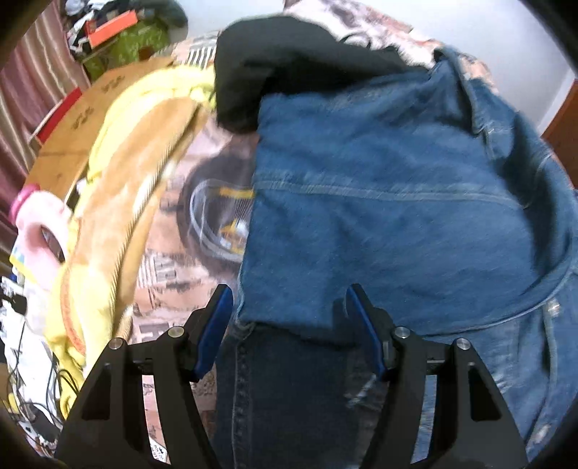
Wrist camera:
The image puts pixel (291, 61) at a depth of 6.2 inches.
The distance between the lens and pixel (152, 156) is 6.4 inches.
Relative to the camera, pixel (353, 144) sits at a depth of 6.9 inches.
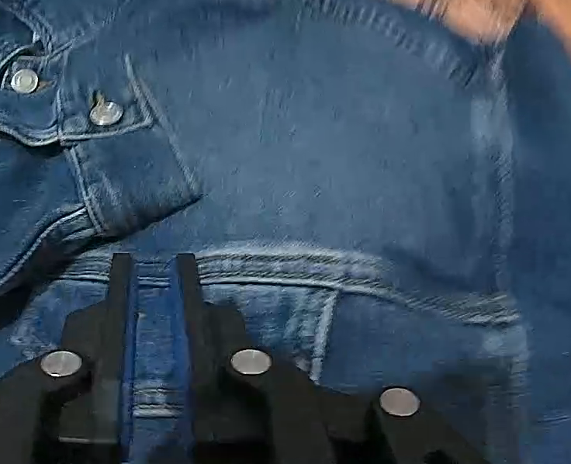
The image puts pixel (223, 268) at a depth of 6.5 inches.
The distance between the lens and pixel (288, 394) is 3.0 inches.
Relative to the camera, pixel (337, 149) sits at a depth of 7.7 inches.
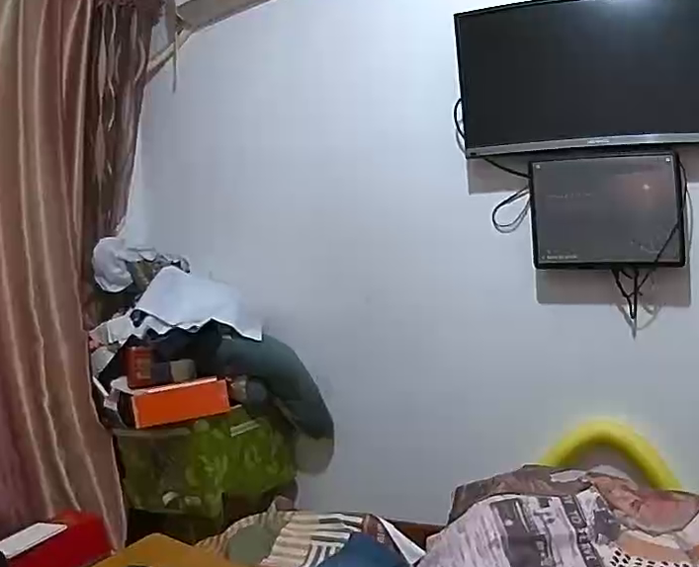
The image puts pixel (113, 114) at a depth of 84.3 inches.
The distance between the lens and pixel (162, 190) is 91.7 inches.
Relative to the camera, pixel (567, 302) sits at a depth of 61.8 inches.
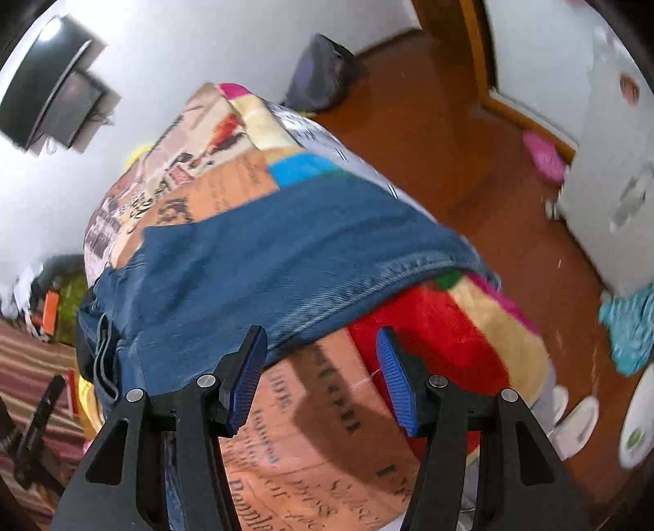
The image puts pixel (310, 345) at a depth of 5.6 inches.
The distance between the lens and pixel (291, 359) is 5.5 inches.
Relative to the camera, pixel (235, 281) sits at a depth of 7.6 inches.
